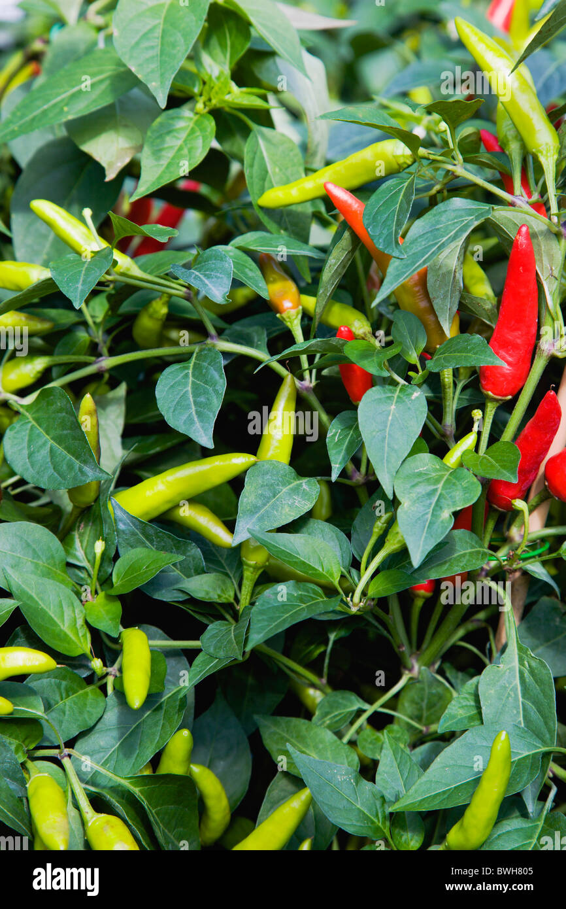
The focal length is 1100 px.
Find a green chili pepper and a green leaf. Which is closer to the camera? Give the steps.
Green chili pepper: pixel (515, 100), depth ≈ 36.0 cm
Green leaf: pixel (391, 427), depth ≈ 32.3 cm
Depths: 32.3 < 36.0
Closer to the camera: green leaf
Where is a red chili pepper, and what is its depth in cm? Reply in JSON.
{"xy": [514, 323], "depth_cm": 34.3}
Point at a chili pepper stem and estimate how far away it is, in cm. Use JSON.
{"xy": [448, 405], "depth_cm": 35.7}
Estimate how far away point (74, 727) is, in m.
0.354
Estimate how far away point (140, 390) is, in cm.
44.1
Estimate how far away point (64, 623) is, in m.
0.359
